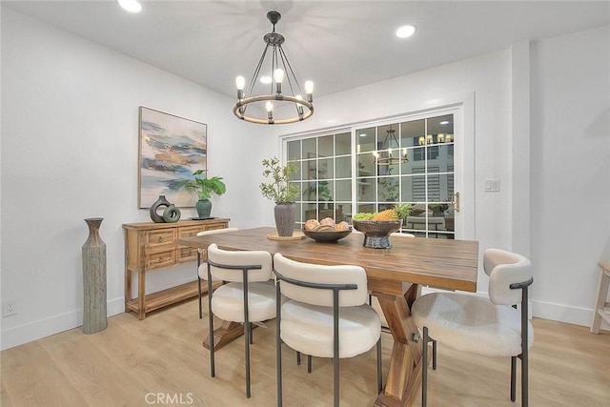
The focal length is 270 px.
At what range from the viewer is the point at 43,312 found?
2.18 meters

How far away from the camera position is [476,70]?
2.76m

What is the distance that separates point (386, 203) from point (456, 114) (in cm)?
123

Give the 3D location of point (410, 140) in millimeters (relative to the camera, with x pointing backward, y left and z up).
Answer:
(-3209, -1258, 751)

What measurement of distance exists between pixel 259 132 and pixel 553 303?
161 inches

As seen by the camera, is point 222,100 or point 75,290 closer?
point 75,290

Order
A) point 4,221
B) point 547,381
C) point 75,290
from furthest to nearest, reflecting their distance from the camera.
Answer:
1. point 75,290
2. point 4,221
3. point 547,381

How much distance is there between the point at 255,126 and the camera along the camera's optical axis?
13.9 feet

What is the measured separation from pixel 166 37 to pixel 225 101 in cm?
133

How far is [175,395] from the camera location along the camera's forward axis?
1537mm

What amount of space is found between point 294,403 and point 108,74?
314 centimetres

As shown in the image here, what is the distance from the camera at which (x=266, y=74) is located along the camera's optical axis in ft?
10.0

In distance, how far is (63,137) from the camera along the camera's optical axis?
7.50 feet

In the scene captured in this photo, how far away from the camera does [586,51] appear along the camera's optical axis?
2.33 meters

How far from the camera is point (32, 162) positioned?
83.7 inches

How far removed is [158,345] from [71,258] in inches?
44.3

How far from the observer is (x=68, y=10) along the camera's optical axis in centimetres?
205

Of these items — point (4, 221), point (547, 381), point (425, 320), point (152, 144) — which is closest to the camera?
point (425, 320)

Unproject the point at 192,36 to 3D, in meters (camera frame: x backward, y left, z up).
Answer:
(-2.38, 1.00, 1.48)

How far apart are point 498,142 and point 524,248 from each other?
1.04m

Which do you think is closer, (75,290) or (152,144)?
(75,290)

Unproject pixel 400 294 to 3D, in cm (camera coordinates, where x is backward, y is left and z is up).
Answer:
(-119, -43, -40)
